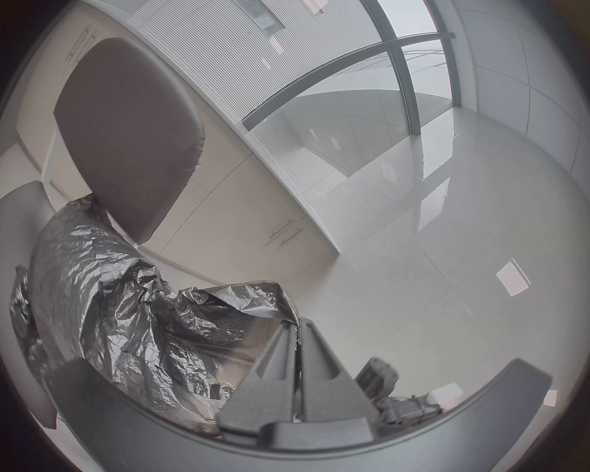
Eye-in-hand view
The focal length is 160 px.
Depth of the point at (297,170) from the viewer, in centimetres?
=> About 95.8 centimetres.
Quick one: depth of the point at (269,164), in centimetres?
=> About 53.1 centimetres.
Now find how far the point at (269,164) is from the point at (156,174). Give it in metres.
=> About 0.429 metres.
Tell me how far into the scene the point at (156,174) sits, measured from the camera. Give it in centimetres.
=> About 14.9 centimetres.
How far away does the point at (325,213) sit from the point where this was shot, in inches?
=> About 50.1 inches.
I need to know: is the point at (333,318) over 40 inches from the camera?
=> No.
